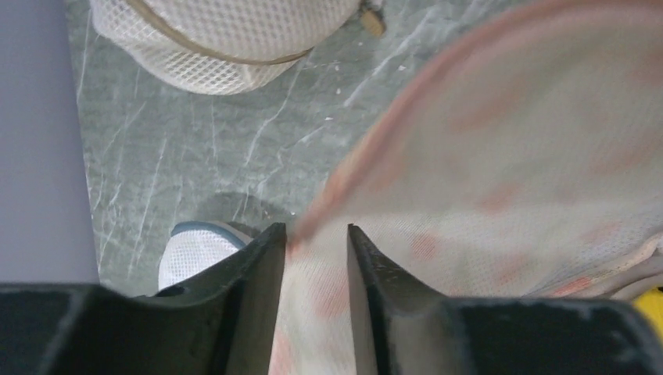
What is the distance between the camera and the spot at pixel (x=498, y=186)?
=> 0.206 m
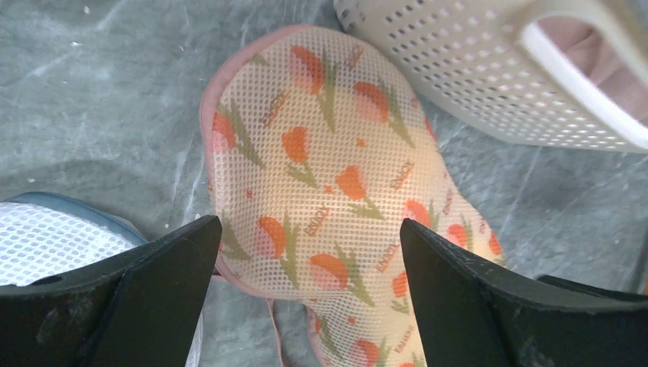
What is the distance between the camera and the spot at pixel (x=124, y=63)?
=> 0.200 m
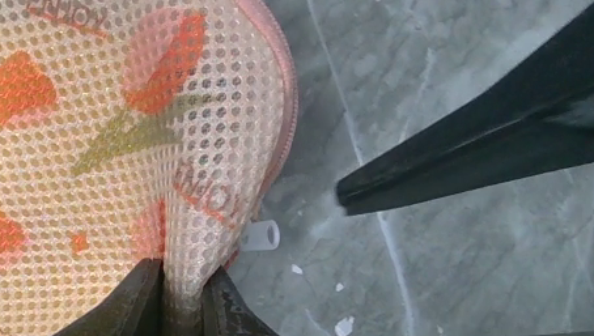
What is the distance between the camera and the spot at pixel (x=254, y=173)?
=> 0.128 m
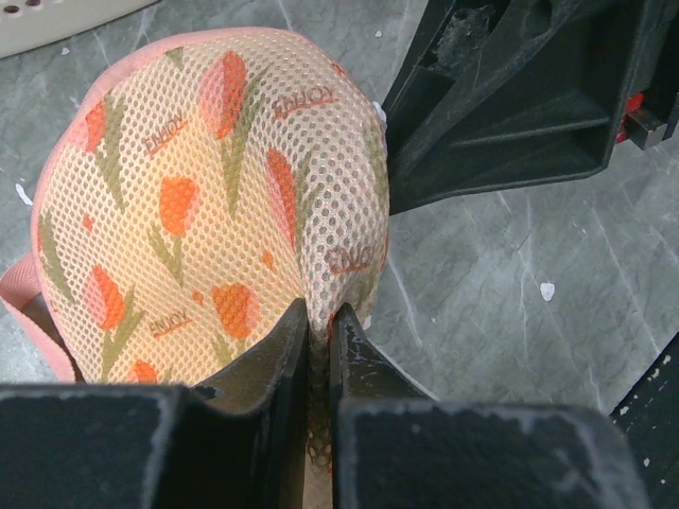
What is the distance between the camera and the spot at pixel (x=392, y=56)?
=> 0.273 m
